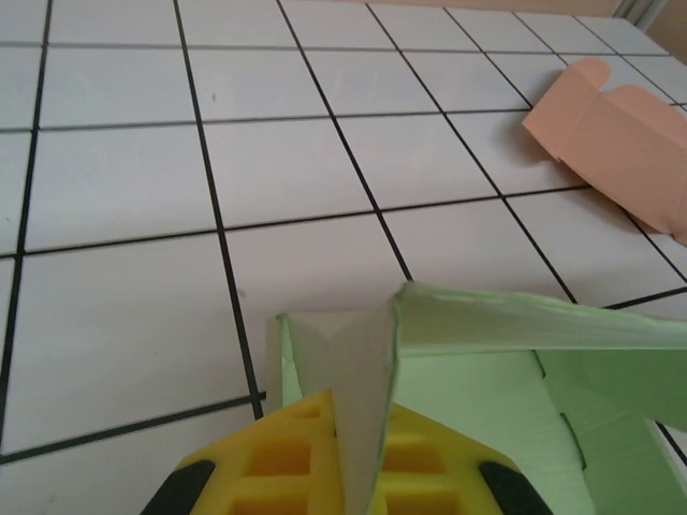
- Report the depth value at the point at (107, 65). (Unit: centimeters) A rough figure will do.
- 32 cm.
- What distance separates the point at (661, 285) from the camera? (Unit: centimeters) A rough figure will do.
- 28 cm.
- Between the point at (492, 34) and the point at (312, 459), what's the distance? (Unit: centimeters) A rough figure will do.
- 53 cm.
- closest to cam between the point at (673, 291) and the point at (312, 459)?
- The point at (312, 459).
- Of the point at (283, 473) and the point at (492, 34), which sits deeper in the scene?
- The point at (492, 34).
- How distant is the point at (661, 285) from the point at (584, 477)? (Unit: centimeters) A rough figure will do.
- 16 cm.
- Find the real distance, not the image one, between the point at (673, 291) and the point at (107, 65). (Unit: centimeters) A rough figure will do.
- 43 cm.
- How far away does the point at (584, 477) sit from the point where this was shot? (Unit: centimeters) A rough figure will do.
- 19 cm.
